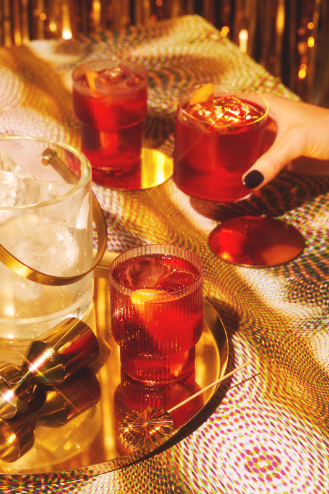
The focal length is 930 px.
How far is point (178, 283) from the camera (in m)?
0.788
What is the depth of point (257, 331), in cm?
87.0
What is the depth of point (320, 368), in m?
0.833
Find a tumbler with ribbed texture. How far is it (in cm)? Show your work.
Pixel: (156, 311)
Opposite edges: (156, 244), (157, 381)
Size in pixels = √((157 − 156)² + (381 − 244)²) = 137 px
Real size ≈ 11.5 cm
Depth = focal length × real size / size in pixels = 930 × 11.5 / 137 = 78.1 cm
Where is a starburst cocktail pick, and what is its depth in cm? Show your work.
Pixel: (156, 419)
Opposite edges: (121, 441), (250, 362)
Size in pixels = √((250 − 121)² + (441 − 362)²) = 151 px
Real size ≈ 12.3 cm
Depth = focal length × real size / size in pixels = 930 × 12.3 / 151 = 75.8 cm
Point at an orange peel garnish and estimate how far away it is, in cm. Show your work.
Pixel: (145, 295)
Opposite edges: (130, 298), (163, 292)
Size in pixels = √((163 − 130)² + (298 − 292)²) = 34 px
Real size ≈ 2.7 cm
Depth = focal length × real size / size in pixels = 930 × 2.7 / 34 = 73.9 cm
